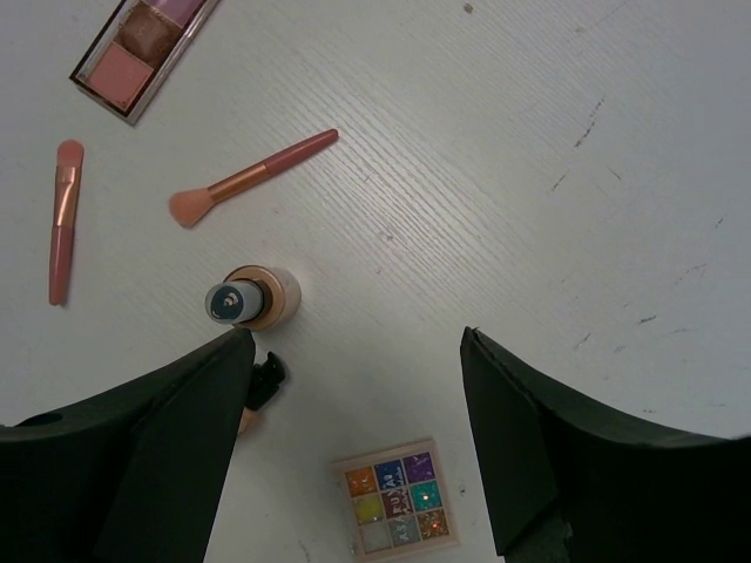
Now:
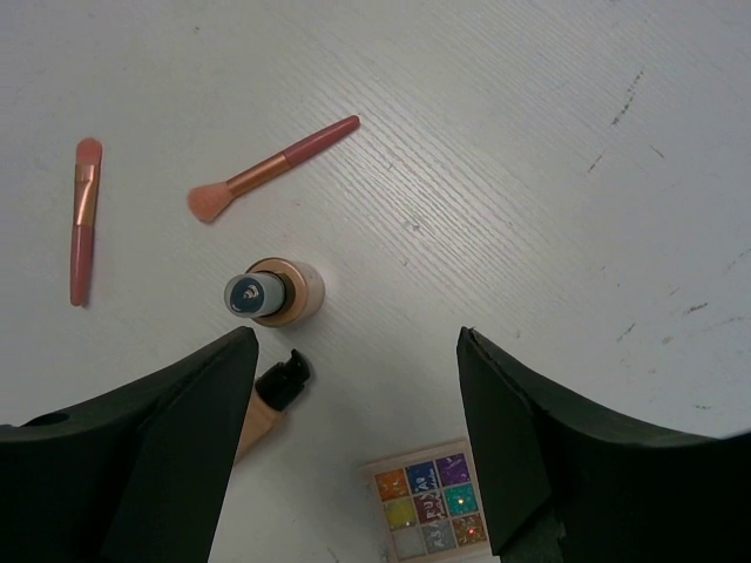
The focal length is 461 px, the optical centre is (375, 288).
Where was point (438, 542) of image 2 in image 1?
[403, 536]
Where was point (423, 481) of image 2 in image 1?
[390, 478]
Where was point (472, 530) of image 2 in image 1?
[435, 525]
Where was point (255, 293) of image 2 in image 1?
[234, 301]
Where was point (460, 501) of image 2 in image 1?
[425, 497]
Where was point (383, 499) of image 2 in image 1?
[352, 495]
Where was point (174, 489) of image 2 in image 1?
on the gripper
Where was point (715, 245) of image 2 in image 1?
[664, 262]
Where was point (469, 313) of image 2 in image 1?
[438, 320]
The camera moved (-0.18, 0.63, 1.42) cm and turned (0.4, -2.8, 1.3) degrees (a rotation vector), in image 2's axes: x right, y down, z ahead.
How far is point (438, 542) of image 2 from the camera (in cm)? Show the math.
Match in image 1: (403, 536)
Lens distortion: small
Corrected for the turn = (403, 536) rotated by (-0.4, 2.8, -1.3) degrees = (432, 540)
Parallax in x = 432 - 438 = -6 px, too small to triangulate
Depth ~ 28.2 cm
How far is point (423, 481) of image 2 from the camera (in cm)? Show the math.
Match in image 1: (390, 478)
Lens distortion: small
Corrected for the turn = (390, 478) rotated by (-0.4, 2.8, -1.3) degrees = (417, 482)
Parallax in x = 417 - 423 = -6 px, too small to triangulate
Depth ~ 28.2 cm
